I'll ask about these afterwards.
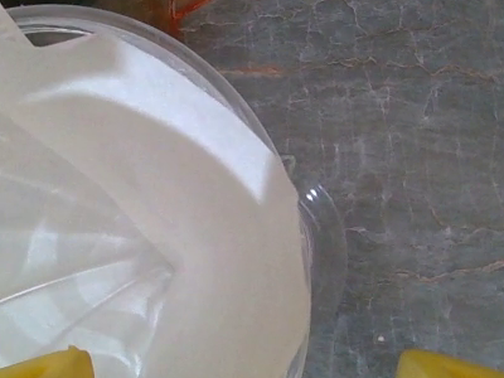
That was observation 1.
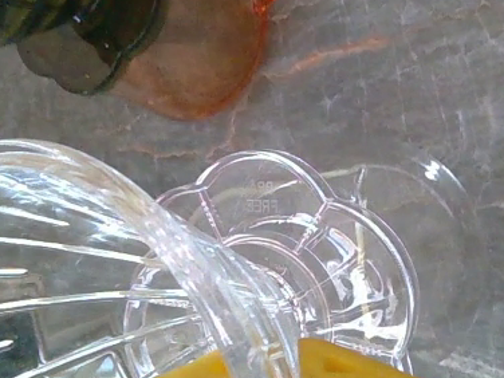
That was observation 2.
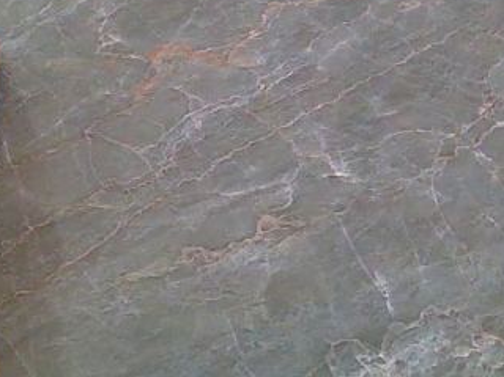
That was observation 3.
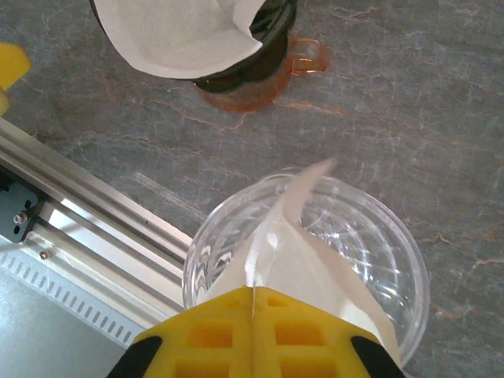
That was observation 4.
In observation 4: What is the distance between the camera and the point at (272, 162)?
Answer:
312 millimeters
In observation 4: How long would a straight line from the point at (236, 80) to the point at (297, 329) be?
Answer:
180 millimeters
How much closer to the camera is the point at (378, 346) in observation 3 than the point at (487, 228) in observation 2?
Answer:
74 millimeters
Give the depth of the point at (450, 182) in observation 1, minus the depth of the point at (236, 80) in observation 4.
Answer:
40 millimeters
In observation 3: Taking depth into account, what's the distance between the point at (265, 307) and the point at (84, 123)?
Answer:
89 millimeters
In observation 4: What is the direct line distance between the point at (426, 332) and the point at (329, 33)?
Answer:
317 millimeters
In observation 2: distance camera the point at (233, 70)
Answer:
278 millimeters
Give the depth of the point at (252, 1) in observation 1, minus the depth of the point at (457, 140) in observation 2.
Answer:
45 millimeters
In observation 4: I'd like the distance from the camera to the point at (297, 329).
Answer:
71 millimeters
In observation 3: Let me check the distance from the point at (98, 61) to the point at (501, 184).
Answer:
145 millimeters
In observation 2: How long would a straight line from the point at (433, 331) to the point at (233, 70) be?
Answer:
166 millimeters
